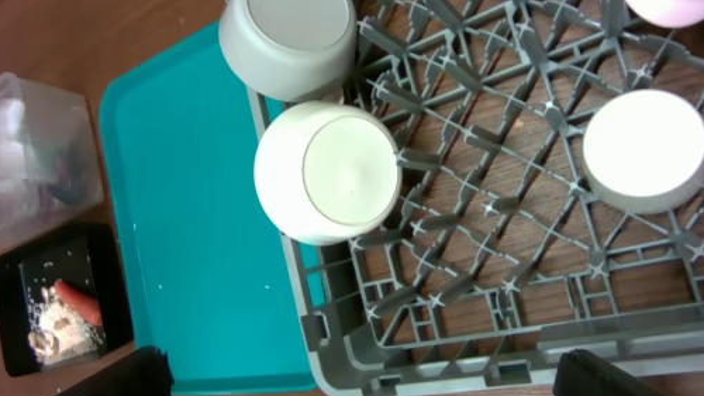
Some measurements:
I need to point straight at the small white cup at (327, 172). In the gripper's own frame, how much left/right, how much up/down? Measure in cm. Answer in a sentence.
Move 2.7 cm to the left and 4.5 cm down.
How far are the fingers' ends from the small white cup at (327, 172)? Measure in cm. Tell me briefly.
24.4 cm in a straight line.
